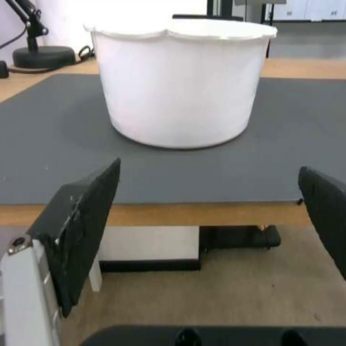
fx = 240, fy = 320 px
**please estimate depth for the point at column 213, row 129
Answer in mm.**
259 millimeters

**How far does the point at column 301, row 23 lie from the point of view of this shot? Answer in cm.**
263.3 centimeters

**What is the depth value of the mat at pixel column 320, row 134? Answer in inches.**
11.3 inches

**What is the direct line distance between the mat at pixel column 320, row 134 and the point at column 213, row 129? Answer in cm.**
14.7 centimeters

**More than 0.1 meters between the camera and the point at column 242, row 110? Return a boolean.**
true

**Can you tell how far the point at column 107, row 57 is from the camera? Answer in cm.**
24.4 centimeters

